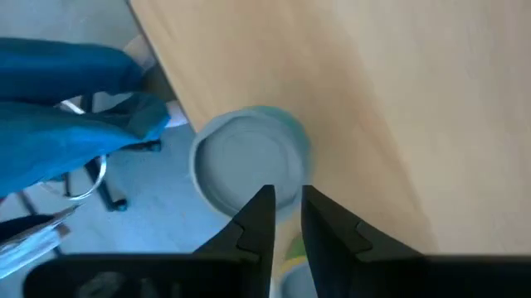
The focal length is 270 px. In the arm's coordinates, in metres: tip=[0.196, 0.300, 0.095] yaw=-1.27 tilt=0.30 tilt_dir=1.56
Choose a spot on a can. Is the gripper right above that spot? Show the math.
Can: at (249, 165)
Where the gripper would land: (301, 172)
Gap right in the image ≈ -0.027 m
Gap up in the image ≈ 0.001 m
Image right, in the arm's axes = (cos(yaw), sin(yaw)) = (cos(-1.27), sin(-1.27)) = (0.296, -0.955)
Image up, in the arm's axes = (-sin(yaw), cos(yaw)) = (0.955, 0.296)
Move = gap right × image right + gap up × image up = -0.027 × (0.296, -0.955) + 0.001 × (0.955, 0.296) = (-0.007, 0.026) m
New position = tip + move = (0.196, 0.300) + (-0.007, 0.026) = (0.189, 0.326) m
Length of the move = √((-0.007)² + 0.026²) = 0.027 m
Lined up (within 0.02 m)? 0.027 ≥ 0.02, so no
